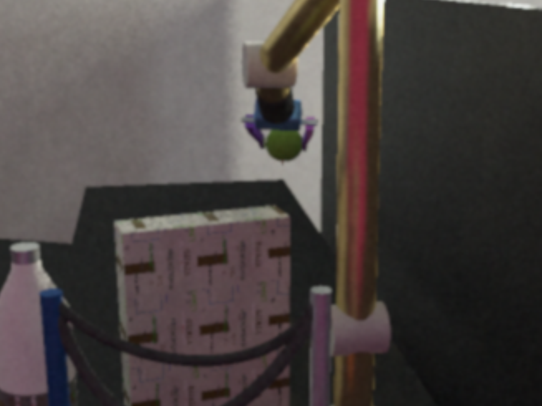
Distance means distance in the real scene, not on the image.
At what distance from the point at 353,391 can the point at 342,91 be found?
379mm

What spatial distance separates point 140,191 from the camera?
237.7cm

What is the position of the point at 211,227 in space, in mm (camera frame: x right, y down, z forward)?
(-72, 30, 1019)

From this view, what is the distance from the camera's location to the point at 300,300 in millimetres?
1592

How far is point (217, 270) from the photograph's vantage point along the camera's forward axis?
40.80 inches

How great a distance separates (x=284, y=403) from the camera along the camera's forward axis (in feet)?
3.66

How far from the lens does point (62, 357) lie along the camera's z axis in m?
0.78

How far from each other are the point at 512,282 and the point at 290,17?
0.49 m

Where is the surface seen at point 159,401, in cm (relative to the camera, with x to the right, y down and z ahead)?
(-13.9, 24.9, 105.5)

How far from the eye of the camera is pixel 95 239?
1.96 meters

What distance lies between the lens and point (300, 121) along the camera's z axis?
1.38 metres

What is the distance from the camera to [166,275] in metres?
1.01

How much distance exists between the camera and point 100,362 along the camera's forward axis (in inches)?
52.87

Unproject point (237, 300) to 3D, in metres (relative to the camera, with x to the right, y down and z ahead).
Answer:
(-0.042, 0.122, 1.056)
